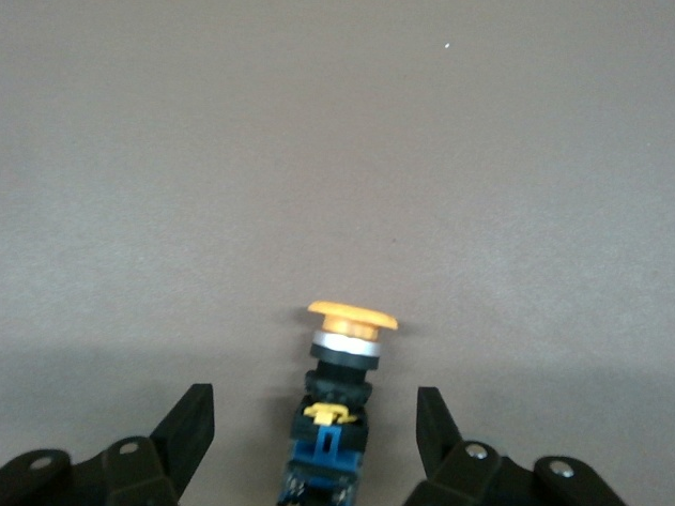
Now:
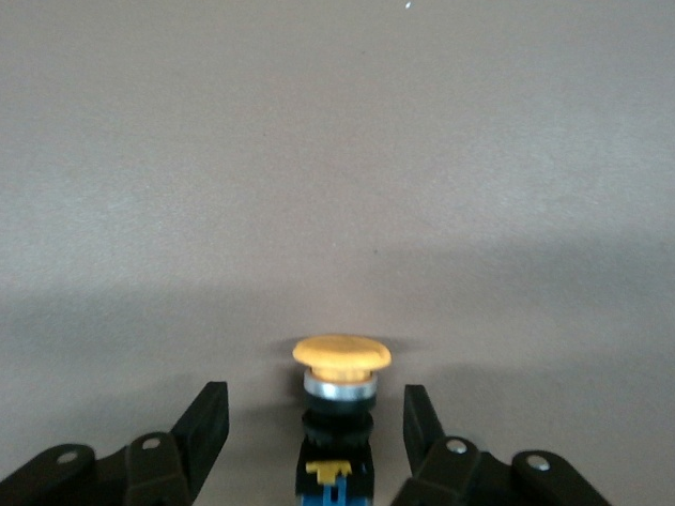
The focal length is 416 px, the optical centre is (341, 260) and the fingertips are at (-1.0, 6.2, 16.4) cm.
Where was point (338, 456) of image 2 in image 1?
[337, 403]
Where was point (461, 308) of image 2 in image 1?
[468, 303]
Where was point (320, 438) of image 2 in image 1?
[321, 388]
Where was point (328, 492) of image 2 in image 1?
[322, 436]
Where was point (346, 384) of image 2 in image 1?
[353, 338]
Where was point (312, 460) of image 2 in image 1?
[312, 404]
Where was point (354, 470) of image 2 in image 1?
[350, 418]
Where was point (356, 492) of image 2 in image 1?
[349, 445]
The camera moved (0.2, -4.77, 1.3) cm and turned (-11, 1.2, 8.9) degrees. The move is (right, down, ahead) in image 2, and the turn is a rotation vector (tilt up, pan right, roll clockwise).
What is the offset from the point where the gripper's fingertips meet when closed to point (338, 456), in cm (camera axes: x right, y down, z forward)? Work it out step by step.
Same point in image 1: (337, 403)
Lens distortion: small
Without the rotation = (337, 403) rotated by (11, -1.2, -8.9) degrees = (344, 318)
Shift in y = 318 - 456 = -138 px
Pixels from centre = 318 - 260 = 58 px
Depth = (focal length * move down - pixels from centre * move ahead) / shift = (416 * (-4.77) - 58 * 1.3) / (-138) = (-1984.32 - 75.4) / (-138) = -2059.72 / (-138) = 14.9 cm
Right of the camera = (x - centre x) * depth / focal length = (338 - 341) * 14.9 / 416 = -0.1 cm
Down from the camera = (y - centre y) * depth / focal length = (456 - 260) * 14.9 / 416 = 7.0 cm
Offset = (right, down, depth) - fingertips = (-0.1, 7.0, 14.9) - (-1.0, 6.2, 16.4) = (0.9, 0.8, -1.5) cm
Between the fingers? yes
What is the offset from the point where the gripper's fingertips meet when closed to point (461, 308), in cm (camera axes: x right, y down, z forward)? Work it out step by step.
Same point in image 1: (468, 303)
Lens distortion: small
Without the rotation = (468, 303) rotated by (11, -1.2, -8.9) degrees = (458, 204)
Shift in y = 204 - 308 = -104 px
Pixels from centre = 204 - 260 = -56 px
Depth = (focal length * move down - pixels from centre * move ahead) / shift = (416 * (-4.77) - (-56) * 1.3) / (-104) = (-1984.32 - (-72.8)) / (-104) = -1911.52 / (-104) = 18.4 cm
Right of the camera = (x - centre x) * depth / focal length = (461 - 341) * 18.4 / 416 = 5.3 cm
Down from the camera = (y - centre y) * depth / focal length = (308 - 260) * 18.4 / 416 = 2.1 cm
Offset = (right, down, depth) - fingertips = (5.3, 2.1, 18.4) - (-1.0, 6.2, 16.4) = (6.3, -4.1, 2.0) cm
Between the fingers? no
